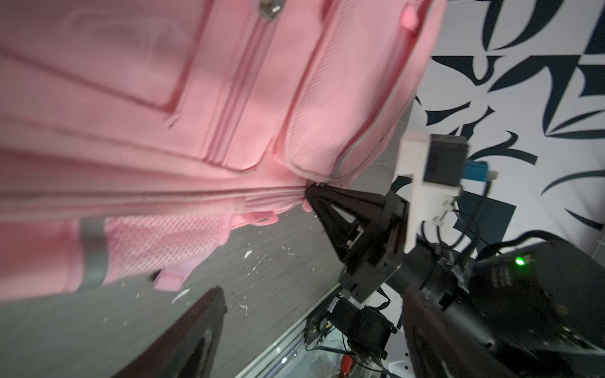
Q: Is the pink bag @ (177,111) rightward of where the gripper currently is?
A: No.
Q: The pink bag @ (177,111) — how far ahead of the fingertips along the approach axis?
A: 1.6 inches.
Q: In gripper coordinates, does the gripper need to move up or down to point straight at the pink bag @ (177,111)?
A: Up.
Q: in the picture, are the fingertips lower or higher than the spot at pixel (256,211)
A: Lower.
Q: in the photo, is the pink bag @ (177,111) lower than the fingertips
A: No.
